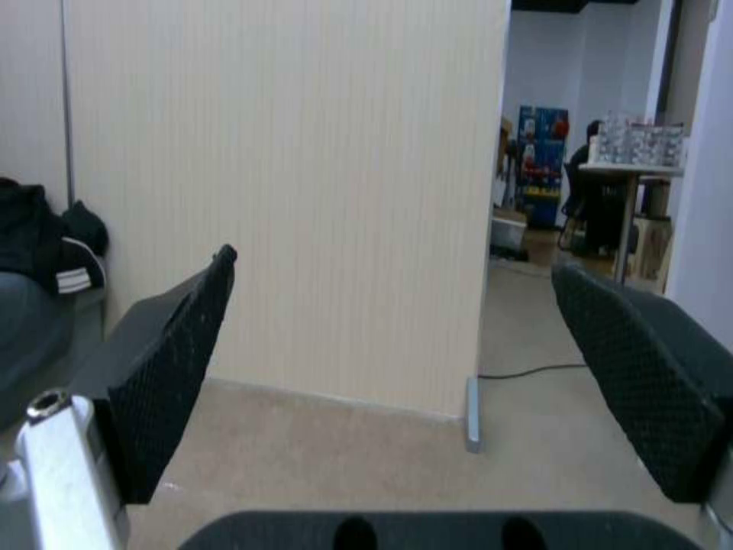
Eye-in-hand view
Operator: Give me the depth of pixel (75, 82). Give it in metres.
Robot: 1.123m.
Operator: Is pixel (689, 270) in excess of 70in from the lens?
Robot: No.
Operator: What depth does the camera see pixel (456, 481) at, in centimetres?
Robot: 88.2cm.
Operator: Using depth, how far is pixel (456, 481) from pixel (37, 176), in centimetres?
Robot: 142.1cm.
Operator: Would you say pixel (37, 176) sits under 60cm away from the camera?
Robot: No.
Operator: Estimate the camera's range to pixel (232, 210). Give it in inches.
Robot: 44.0in.
